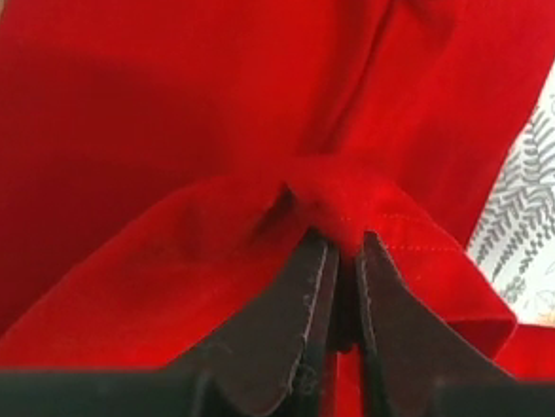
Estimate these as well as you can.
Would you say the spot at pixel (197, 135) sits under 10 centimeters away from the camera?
no
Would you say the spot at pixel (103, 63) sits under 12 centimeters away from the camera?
no
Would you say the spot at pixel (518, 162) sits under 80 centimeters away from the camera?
yes
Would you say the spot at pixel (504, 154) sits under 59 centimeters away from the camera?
yes
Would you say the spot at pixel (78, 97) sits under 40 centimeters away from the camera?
yes
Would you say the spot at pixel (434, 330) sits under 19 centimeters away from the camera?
yes
